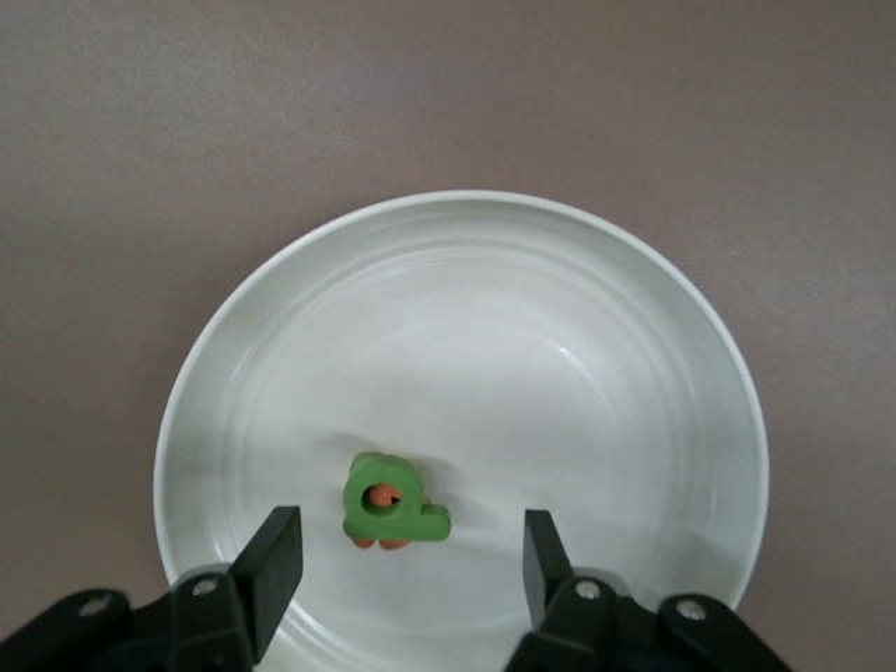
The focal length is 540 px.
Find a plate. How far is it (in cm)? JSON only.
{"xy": [560, 350], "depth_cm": 19.1}
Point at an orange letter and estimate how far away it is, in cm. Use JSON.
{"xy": [395, 543], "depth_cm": 17.0}
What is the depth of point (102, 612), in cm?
10.0
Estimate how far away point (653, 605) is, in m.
0.196
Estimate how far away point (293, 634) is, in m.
0.194
